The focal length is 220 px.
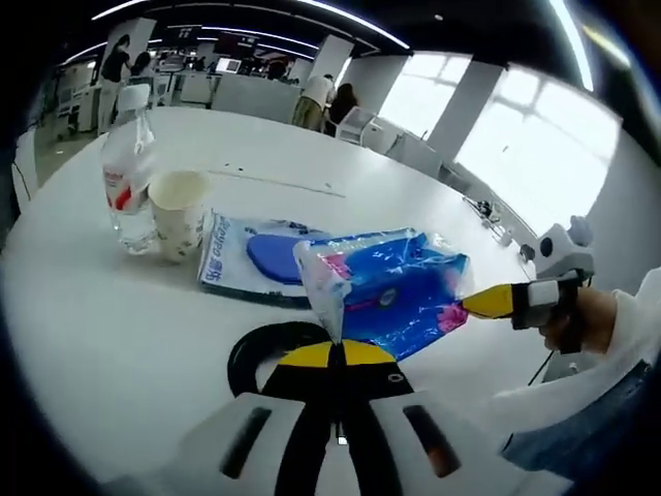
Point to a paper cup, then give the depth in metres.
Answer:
[178,212], 0.148 metres

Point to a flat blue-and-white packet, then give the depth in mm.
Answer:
[245,259], 231 mm

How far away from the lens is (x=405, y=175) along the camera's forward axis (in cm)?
92.7

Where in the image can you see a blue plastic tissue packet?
(398, 289)

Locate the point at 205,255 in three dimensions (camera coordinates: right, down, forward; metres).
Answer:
(-0.135, 0.010, 0.194)

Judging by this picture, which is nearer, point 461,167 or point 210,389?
point 210,389

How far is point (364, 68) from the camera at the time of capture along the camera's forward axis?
4.36m

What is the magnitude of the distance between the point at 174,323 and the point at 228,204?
20.5 centimetres

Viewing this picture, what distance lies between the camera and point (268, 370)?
0.16 meters

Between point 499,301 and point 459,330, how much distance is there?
0.596 feet

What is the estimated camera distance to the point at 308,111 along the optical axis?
94.00 inches

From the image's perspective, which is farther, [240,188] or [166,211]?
[240,188]

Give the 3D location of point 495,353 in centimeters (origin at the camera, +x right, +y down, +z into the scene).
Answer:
(28.4, 19.4, 27.9)

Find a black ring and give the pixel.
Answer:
(253, 346)

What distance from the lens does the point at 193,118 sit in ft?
1.80

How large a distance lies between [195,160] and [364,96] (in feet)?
17.28

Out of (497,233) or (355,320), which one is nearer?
(355,320)

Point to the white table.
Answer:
[103, 320]

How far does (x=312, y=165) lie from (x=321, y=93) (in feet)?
8.14

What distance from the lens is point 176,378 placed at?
0.12 m

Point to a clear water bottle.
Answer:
[129, 186]

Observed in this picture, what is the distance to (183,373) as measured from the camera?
4.80 inches

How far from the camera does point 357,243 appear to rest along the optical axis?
16.0 centimetres
